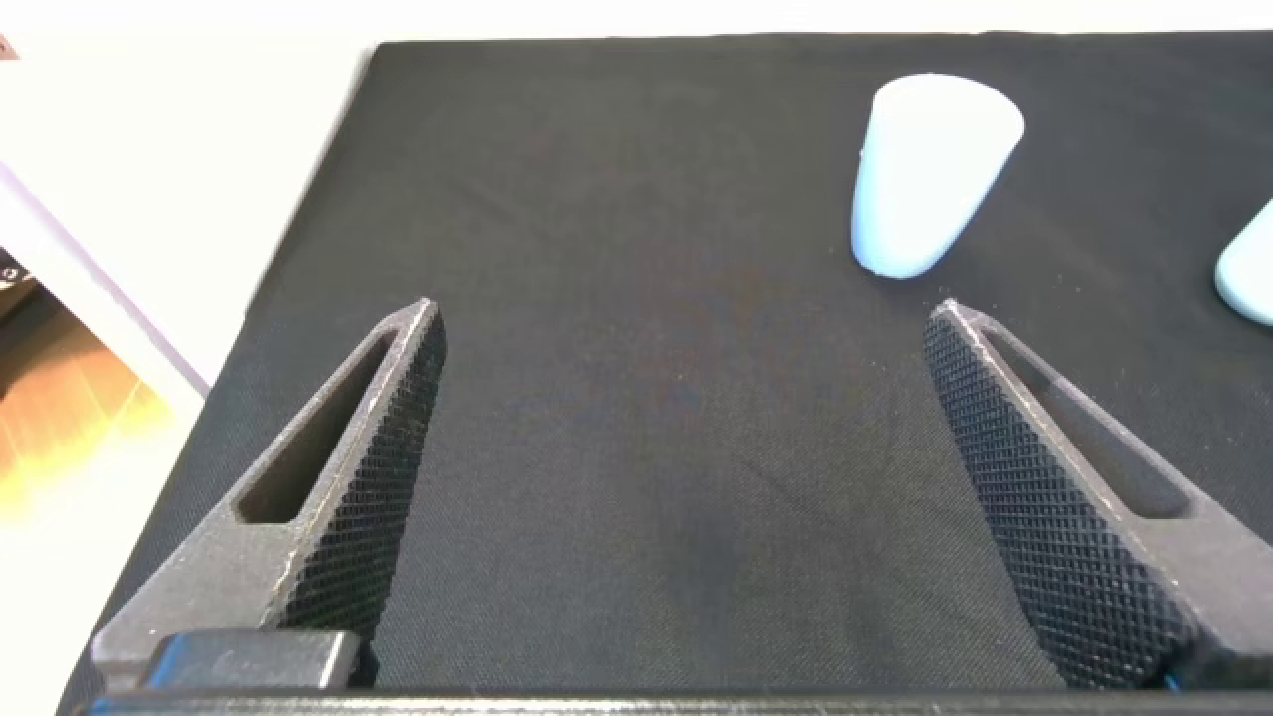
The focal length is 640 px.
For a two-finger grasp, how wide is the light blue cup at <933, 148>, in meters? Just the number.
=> 0.070
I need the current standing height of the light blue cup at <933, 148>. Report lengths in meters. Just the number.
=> 0.104
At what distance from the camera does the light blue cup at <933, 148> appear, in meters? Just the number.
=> 0.328
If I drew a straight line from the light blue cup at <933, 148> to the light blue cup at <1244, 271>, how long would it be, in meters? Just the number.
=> 0.221
